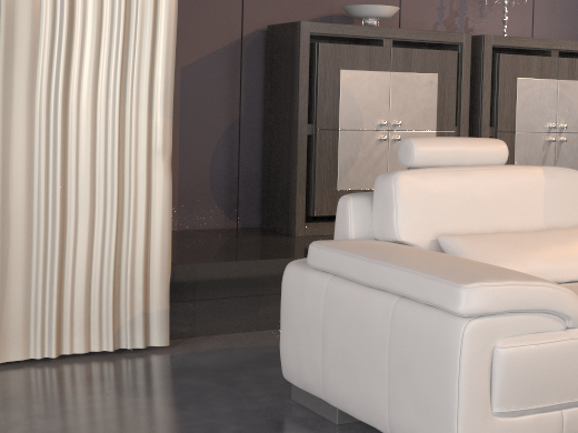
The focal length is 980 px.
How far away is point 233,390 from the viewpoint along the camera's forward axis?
10.9 ft

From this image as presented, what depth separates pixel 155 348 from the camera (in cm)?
386

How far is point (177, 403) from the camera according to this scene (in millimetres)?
3160

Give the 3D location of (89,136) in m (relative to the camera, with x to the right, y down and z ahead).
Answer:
(-0.73, -0.30, 3.59)

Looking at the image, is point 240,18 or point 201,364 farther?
point 240,18

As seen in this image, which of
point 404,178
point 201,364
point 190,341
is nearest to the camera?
point 404,178

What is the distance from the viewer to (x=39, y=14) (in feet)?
11.4

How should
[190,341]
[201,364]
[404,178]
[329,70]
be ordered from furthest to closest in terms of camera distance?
[329,70] > [190,341] > [201,364] > [404,178]

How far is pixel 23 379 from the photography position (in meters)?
3.38

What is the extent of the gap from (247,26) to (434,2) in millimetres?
1227

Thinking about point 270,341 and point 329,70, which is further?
point 329,70

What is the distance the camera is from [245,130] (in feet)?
17.0

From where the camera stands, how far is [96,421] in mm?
2967

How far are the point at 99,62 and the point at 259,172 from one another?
178cm

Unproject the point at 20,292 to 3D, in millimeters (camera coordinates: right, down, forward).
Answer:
(-958, 270, 3535)

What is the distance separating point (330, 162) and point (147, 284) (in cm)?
151

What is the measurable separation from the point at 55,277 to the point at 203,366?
0.63m

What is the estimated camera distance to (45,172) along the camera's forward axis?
3.52m

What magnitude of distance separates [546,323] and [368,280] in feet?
1.61

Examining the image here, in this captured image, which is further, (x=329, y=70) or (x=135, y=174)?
(x=329, y=70)

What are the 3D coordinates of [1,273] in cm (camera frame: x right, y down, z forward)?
(-101, 20, 349)

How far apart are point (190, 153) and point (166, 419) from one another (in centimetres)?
224

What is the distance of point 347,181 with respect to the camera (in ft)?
16.5
